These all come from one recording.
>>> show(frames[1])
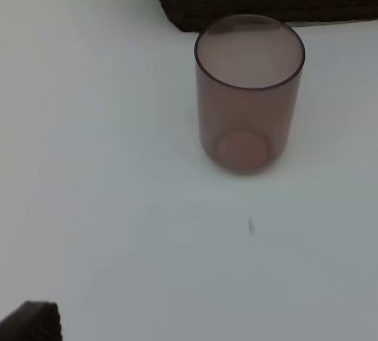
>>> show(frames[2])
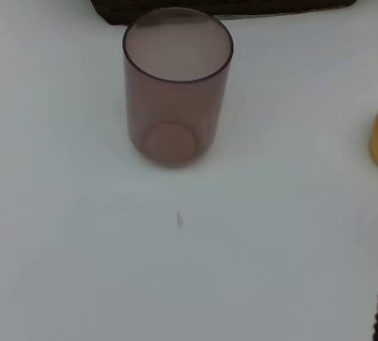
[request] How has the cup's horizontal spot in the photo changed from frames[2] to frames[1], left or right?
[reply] right
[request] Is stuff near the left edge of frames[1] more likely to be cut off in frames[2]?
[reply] yes
